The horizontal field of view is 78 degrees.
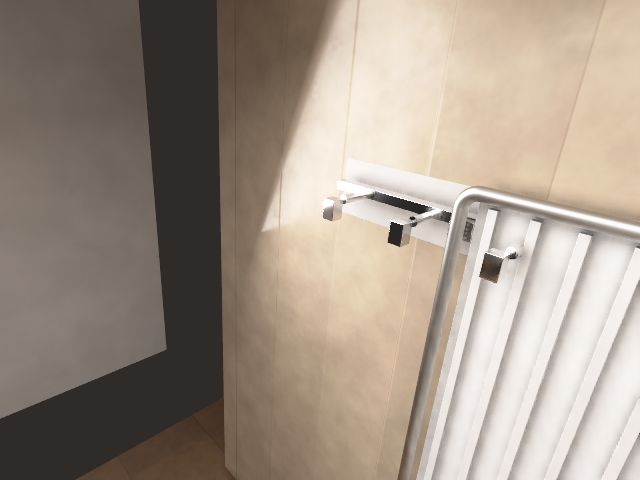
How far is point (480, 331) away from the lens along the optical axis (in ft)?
3.211

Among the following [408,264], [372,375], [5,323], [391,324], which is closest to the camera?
[408,264]

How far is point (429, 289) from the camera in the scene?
114.5cm

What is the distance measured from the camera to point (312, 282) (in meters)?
1.504

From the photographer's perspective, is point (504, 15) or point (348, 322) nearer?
point (504, 15)

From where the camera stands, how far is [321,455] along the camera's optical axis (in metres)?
1.706

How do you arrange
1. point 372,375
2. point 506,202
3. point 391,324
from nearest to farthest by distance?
1. point 506,202
2. point 391,324
3. point 372,375

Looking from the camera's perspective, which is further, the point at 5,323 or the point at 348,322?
the point at 5,323

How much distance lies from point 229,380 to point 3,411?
175.2 cm

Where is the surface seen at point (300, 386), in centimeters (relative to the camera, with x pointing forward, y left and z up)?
(170.7, 8.4, -63.0)

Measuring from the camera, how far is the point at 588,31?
767 mm

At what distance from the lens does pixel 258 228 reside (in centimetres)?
167.7

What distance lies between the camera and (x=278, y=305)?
1.694 metres

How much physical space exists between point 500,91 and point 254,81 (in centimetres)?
92.1

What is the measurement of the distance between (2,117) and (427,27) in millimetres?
2369

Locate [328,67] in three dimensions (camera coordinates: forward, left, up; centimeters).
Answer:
(123.2, -2.6, 53.6)

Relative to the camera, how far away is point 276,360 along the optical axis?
1797 millimetres

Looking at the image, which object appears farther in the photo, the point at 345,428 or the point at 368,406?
the point at 345,428

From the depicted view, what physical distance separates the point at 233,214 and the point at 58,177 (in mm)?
1450

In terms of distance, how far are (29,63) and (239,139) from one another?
1.521 m

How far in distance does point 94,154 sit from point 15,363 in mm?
1484

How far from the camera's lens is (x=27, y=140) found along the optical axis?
2.312 metres

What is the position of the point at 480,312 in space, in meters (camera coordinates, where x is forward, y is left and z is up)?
(0.968, -0.392, -0.177)
